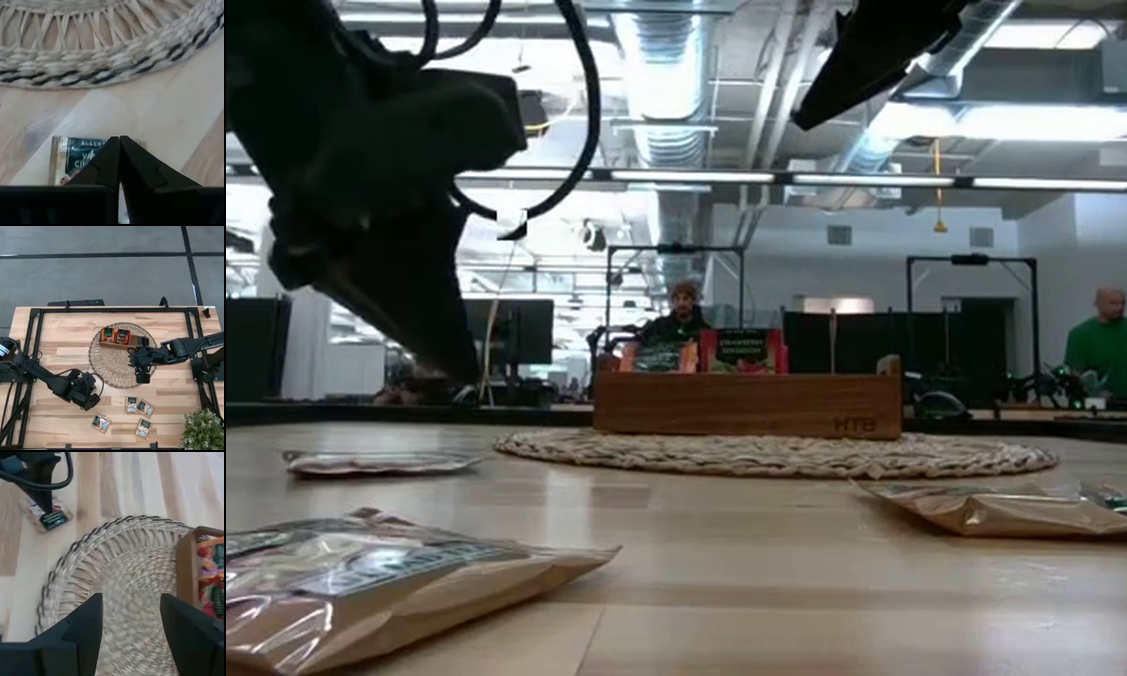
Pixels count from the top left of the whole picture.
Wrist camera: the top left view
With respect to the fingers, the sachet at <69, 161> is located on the left.
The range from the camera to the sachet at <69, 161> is 145 millimetres.
